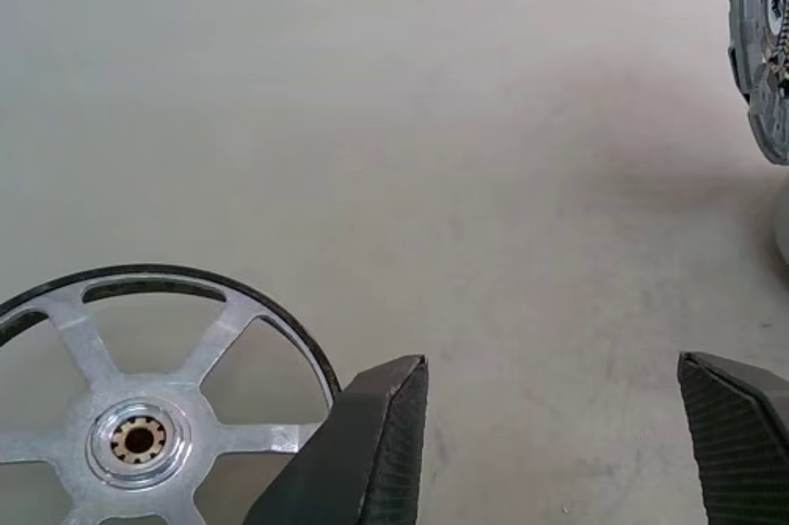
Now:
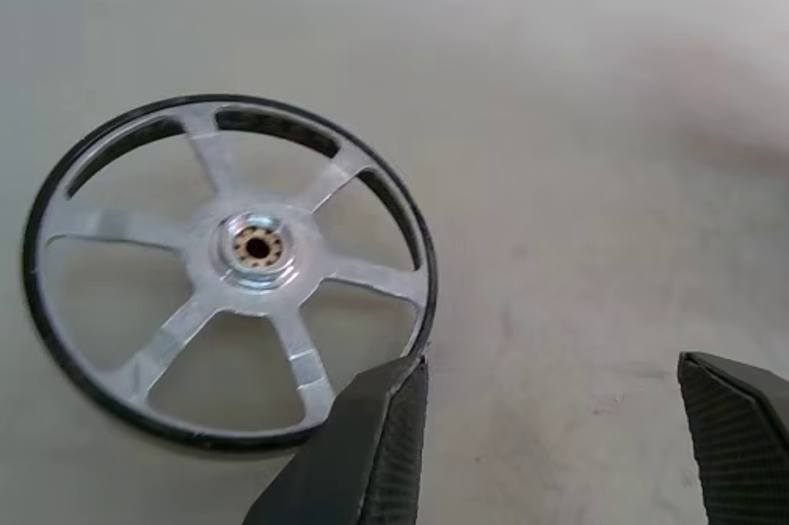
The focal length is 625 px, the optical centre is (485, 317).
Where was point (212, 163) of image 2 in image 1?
[81, 354]
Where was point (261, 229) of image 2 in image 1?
[140, 418]
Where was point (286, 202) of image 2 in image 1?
[168, 379]
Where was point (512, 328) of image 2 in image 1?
[443, 451]
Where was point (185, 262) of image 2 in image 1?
[59, 474]
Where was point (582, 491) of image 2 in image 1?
out of view
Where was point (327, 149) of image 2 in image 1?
[217, 297]
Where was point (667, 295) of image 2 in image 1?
[610, 376]
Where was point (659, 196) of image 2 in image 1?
[594, 260]
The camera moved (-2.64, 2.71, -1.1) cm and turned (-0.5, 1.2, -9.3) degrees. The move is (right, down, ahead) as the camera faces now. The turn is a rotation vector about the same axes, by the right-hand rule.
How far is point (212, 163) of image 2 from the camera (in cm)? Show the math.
Match in image 1: (81, 354)
Lens distortion: small
Without the rotation = (81, 354) rotated by (0.5, -1.2, 9.3) degrees = (62, 281)
Disparity in x = 62 - 212 = -150 px
Pixels from centre = 62 - 485 = -423 px
Depth = (focal length * move right - pixels from centre * move ahead) / disparity = (625 * (-2.64) - (-423) * (-1.1)) / (-150) = (-1650 - 465.3) / (-150) = -2115.3 / (-150) = 14.1 cm
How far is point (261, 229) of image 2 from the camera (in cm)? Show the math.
Match in image 1: (140, 418)
Lens distortion: small
Without the rotation = (140, 418) rotated by (0.5, -1.2, 9.3) degrees = (112, 355)
Disparity in x = 112 - 261 = -149 px
Pixels from centre = 112 - 485 = -373 px
Depth = (focal length * move right - pixels from centre * move ahead) / disparity = (625 * (-2.64) - (-373) * (-1.1)) / (-149) = (-1650 - 410.3) / (-149) = -2060.3 / (-149) = 13.8 cm
